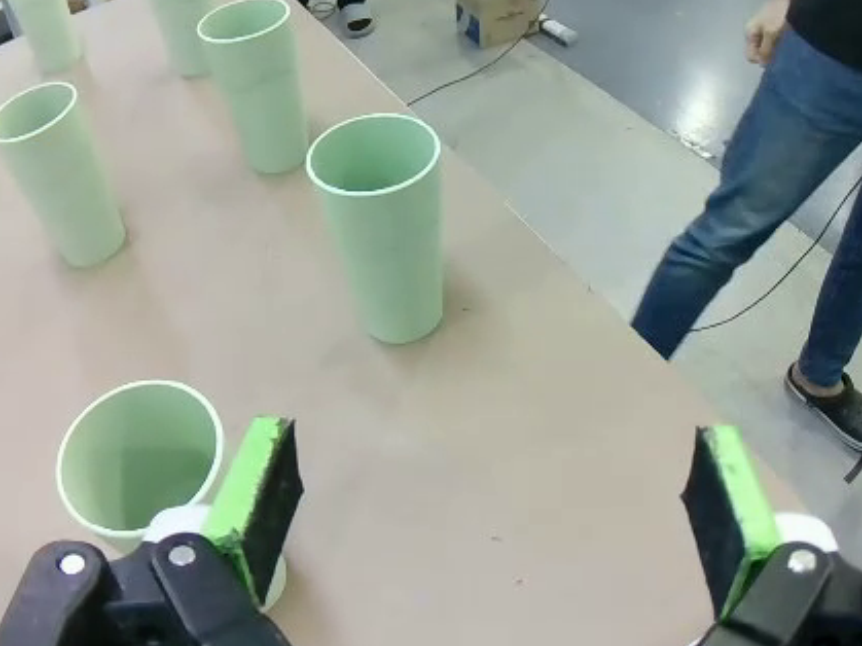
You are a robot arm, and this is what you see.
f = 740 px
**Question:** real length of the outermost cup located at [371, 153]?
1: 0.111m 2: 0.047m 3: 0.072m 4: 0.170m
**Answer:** 4

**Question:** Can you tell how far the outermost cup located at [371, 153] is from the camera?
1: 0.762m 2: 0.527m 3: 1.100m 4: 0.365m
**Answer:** 2

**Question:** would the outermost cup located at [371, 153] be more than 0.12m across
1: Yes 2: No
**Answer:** 2

